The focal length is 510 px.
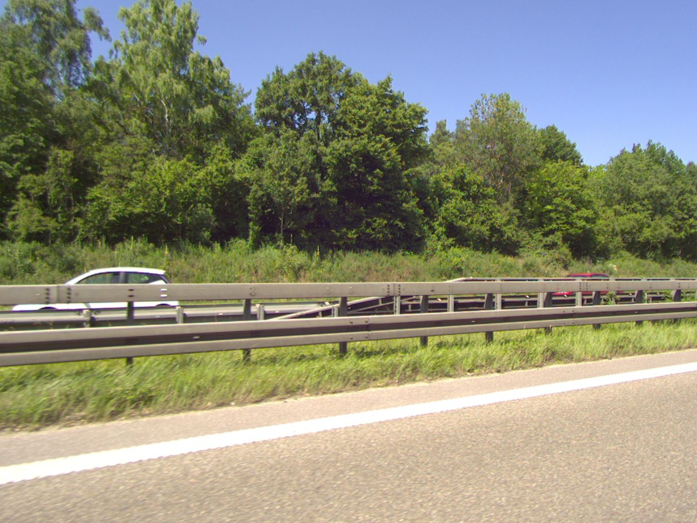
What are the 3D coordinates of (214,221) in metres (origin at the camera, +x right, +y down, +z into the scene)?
(-8.94, -2.52, 33.52)

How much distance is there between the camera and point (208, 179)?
32716 mm

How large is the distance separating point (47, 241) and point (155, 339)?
95.8 ft

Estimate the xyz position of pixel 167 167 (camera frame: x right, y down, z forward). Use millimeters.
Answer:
(-10803, -5402, 30095)

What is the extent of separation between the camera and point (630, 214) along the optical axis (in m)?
54.8

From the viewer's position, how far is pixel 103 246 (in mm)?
27842

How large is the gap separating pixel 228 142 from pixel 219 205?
4987 mm

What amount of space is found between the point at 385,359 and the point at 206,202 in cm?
2825

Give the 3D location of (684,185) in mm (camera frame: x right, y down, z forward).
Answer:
(40896, -8837, 61821)

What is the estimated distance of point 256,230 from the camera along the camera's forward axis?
33.4 meters

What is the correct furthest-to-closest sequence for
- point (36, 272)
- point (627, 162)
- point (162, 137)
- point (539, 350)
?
point (627, 162) > point (162, 137) > point (36, 272) > point (539, 350)

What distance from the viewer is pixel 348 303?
946cm

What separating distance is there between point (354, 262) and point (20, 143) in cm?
2048

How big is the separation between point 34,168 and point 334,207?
61.9 feet

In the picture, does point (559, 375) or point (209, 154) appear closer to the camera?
point (559, 375)

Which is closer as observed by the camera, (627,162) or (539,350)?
(539,350)

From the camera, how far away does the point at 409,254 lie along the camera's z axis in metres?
37.6

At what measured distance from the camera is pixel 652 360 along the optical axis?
7597mm

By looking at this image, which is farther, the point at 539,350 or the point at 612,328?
the point at 612,328

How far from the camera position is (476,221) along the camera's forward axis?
4207 centimetres

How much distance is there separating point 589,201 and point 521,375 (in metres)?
49.2

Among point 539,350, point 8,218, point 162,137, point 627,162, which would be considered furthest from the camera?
point 627,162

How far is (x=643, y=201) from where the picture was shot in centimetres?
5647
